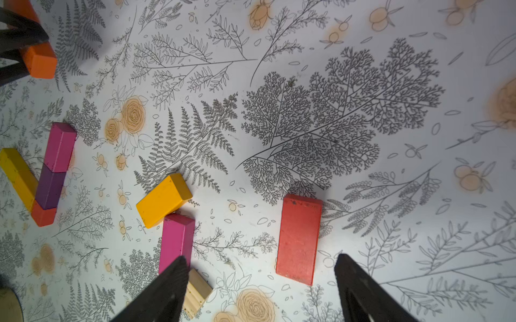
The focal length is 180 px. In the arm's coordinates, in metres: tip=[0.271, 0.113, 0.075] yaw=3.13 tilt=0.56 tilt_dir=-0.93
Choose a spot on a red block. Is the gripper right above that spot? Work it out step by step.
Red block: at (301, 211)
Spot straight below the gripper: (284, 229)
Offset right in the image ≈ 0.014 m
Offset up in the image ≈ 0.015 m
Image right, in the arm's axes = (cos(yaw), sin(yaw)) = (cos(3.13), sin(3.13)) = (-1.000, 0.012)
Image up, in the arm's axes = (-sin(yaw), cos(yaw)) = (-0.012, -1.000)
Move = offset right × image right + offset up × image up = 0.014 × (-1.000, 0.012) + 0.015 × (-0.012, -1.000) = (-0.014, -0.015) m
Target = tip + move = (0.271, 0.113) + (-0.014, -0.015) = (0.257, 0.098) m
Distance to move = √((-0.014)² + (-0.015)²) = 0.021 m
Lined up (within 0.02 m)? 0.021 ≥ 0.02, so no
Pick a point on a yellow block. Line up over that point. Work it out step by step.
Yellow block: at (171, 193)
Spot straight below the gripper: (284, 229)
Offset right in the image ≈ -0.114 m
Offset up in the image ≈ 0.019 m
Image right, in the arm's axes = (cos(yaw), sin(yaw)) = (cos(3.13), sin(3.13)) = (-1.000, 0.012)
Image up, in the arm's axes = (-sin(yaw), cos(yaw)) = (-0.012, -1.000)
Move = offset right × image right + offset up × image up = -0.114 × (-1.000, 0.012) + 0.019 × (-0.012, -1.000) = (0.114, -0.020) m
Target = tip + move = (0.271, 0.113) + (0.114, -0.020) = (0.385, 0.093) m
Distance to move = √(0.114² + (-0.020)²) = 0.116 m
Lined up already (within 0.02 m)? 0.116 ≥ 0.02, so no
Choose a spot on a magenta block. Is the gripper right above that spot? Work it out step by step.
Magenta block: at (178, 225)
Spot straight below the gripper: (284, 229)
Offset right in the image ≈ -0.106 m
Offset up in the image ≈ -0.010 m (measured parallel to the ground, though from here the point appears above the landing spot)
Image right, in the arm's axes = (cos(yaw), sin(yaw)) = (cos(3.13), sin(3.13)) = (-1.000, 0.012)
Image up, in the arm's axes = (-sin(yaw), cos(yaw)) = (-0.012, -1.000)
Move = offset right × image right + offset up × image up = -0.106 × (-1.000, 0.012) + (-0.010) × (-0.012, -1.000) = (0.106, 0.009) m
Target = tip + move = (0.271, 0.113) + (0.106, 0.009) = (0.377, 0.122) m
Distance to move = √(0.106² + 0.009²) = 0.106 m
Lined up (within 0.02 m)? 0.106 ≥ 0.02, so no
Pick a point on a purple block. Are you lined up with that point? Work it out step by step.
Purple block: at (51, 182)
Spot straight below the gripper: (284, 229)
Offset right in the image ≈ -0.336 m
Offset up in the image ≈ 0.017 m
Image right, in the arm's axes = (cos(yaw), sin(yaw)) = (cos(3.13), sin(3.13)) = (-1.000, 0.012)
Image up, in the arm's axes = (-sin(yaw), cos(yaw)) = (-0.012, -1.000)
Move = offset right × image right + offset up × image up = -0.336 × (-1.000, 0.012) + 0.017 × (-0.012, -1.000) = (0.336, -0.021) m
Target = tip + move = (0.271, 0.113) + (0.336, -0.021) = (0.607, 0.092) m
Distance to move = √(0.336² + (-0.021)²) = 0.337 m
Lined up (within 0.02 m)? 0.337 ≥ 0.02, so no
